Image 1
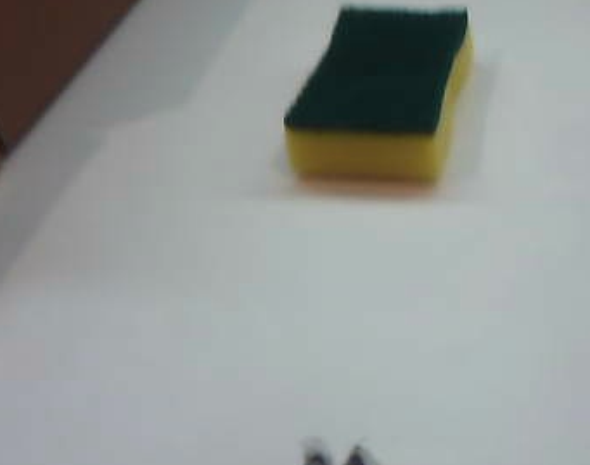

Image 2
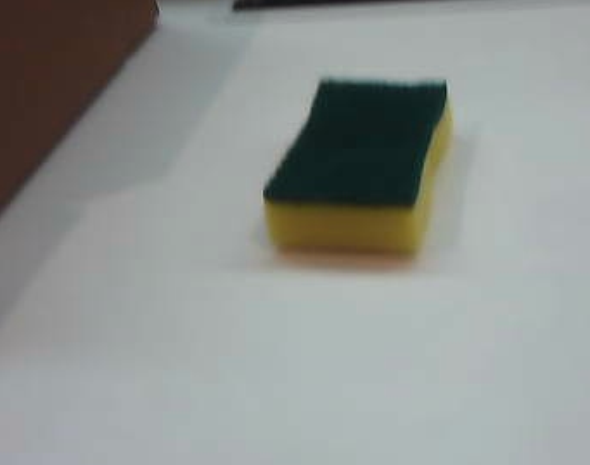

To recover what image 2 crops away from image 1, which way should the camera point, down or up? Down
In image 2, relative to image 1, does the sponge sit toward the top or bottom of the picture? Bottom
